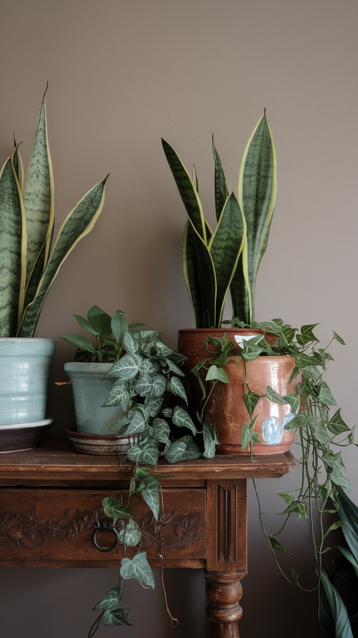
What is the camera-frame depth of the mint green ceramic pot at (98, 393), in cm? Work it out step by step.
Edges: (88, 362), (104, 435)
Actual size parallel to the image plane ≈ 12.5 cm
Size in the image = √((104 - 88)² + (435 - 362)²) = 75 px
Focal length ≈ 420 px
Distance = focal length · actual size / size in the image = 420 · 12.5 / 75 = 70.0 cm
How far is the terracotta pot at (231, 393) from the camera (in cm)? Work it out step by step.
Edges: (239, 328), (239, 454)
Actual size parallel to the image plane ≈ 20.3 cm
Size in the image = 454 - 328 = 126 px
Distance = focal length · actual size / size in the image = 420 · 20.3 / 126 = 67.7 cm
